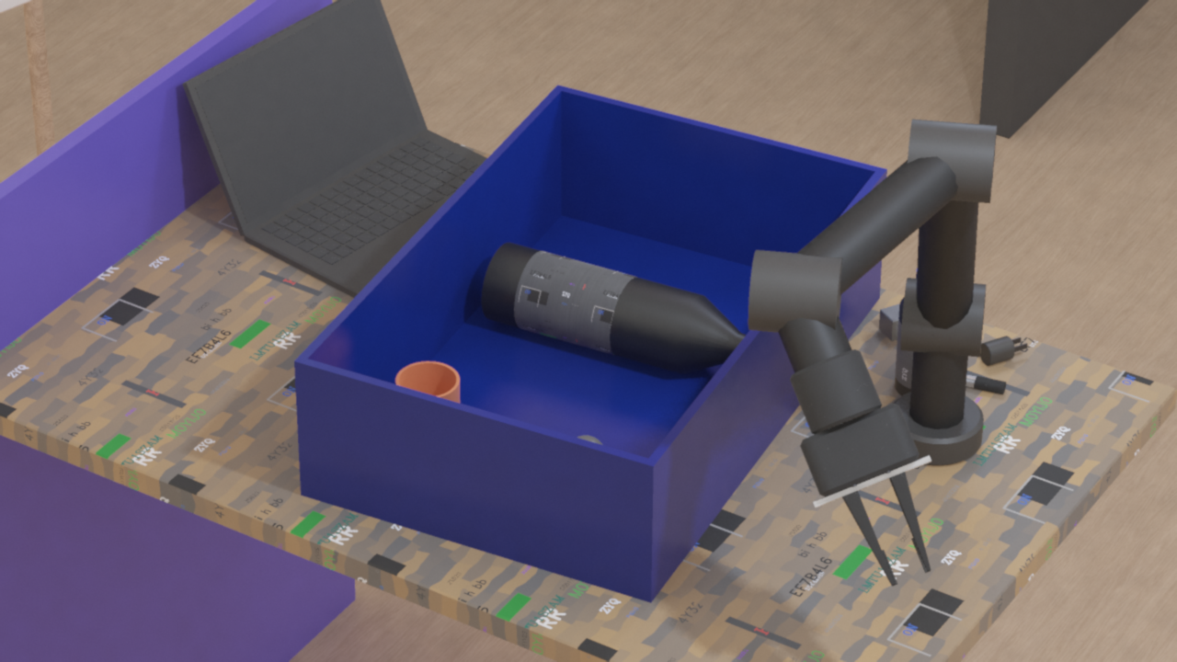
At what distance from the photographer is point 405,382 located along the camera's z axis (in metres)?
3.970

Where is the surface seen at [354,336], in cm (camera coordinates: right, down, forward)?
(-24.2, 0.5, 391.5)

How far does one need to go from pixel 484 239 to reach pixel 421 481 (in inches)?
16.54

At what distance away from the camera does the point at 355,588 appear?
5.034 m

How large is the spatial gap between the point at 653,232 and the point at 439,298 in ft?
1.062

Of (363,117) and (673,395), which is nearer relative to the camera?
(673,395)

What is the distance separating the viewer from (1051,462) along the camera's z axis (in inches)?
156.38

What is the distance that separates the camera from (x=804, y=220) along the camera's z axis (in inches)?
165.26

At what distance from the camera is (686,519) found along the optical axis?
381.0cm

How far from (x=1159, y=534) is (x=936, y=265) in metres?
1.465

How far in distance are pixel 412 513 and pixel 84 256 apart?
584mm

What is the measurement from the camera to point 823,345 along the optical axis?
3530 millimetres

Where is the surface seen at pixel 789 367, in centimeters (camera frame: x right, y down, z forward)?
(21.1, 3.8, 398.8)

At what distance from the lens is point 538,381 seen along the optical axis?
4.082 meters

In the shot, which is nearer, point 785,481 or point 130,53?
point 785,481

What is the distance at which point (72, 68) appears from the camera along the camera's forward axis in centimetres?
613.2

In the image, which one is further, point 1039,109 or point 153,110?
point 1039,109
